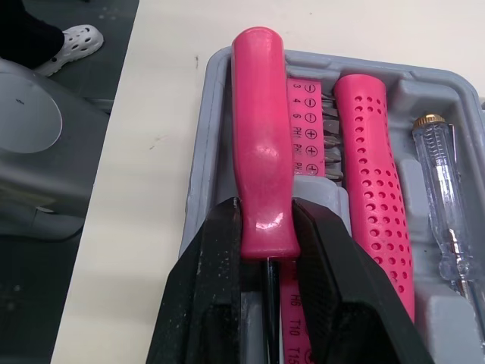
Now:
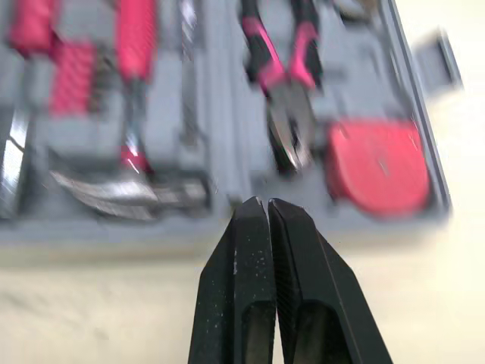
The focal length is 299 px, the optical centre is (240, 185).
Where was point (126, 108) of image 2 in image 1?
out of view
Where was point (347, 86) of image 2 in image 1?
out of view
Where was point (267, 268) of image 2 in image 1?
on the gripper
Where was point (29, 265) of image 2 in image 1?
out of view
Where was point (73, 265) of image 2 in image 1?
out of view
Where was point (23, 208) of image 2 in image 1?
out of view
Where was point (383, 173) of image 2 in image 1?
out of view
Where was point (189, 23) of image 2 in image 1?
[457, 216]
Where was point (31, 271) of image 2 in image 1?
out of view
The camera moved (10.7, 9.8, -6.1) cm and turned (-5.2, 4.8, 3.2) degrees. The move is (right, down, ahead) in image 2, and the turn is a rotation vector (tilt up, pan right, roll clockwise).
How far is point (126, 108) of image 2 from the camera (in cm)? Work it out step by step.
In image 1: out of view, so can't triangulate
Estimated depth ≈ 16.1 cm
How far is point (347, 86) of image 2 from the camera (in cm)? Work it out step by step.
In image 1: out of view, so can't triangulate
Estimated depth ≈ 19.2 cm
